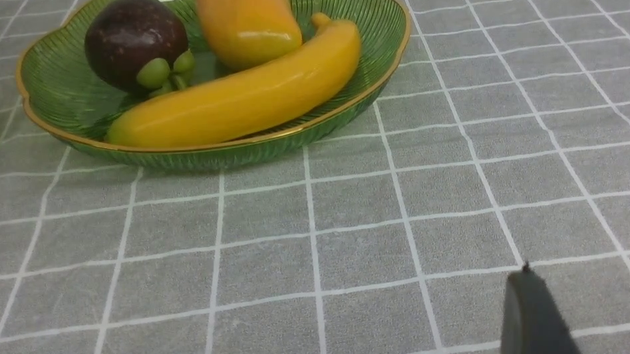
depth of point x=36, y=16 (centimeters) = 54
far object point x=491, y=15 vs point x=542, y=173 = point x=491, y=15
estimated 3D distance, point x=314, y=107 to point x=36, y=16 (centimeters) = 30
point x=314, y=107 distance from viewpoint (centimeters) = 38
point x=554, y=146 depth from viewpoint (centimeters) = 34
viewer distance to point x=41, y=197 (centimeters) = 35
